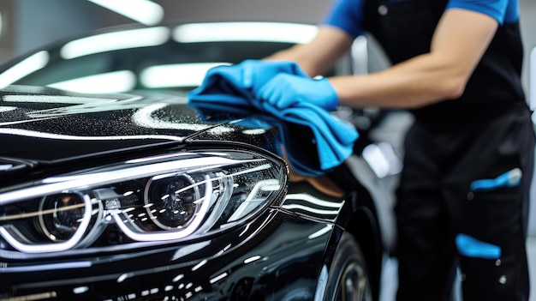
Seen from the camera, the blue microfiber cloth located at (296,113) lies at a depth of 5.4 feet.
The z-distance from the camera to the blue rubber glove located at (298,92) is 5.6 feet.
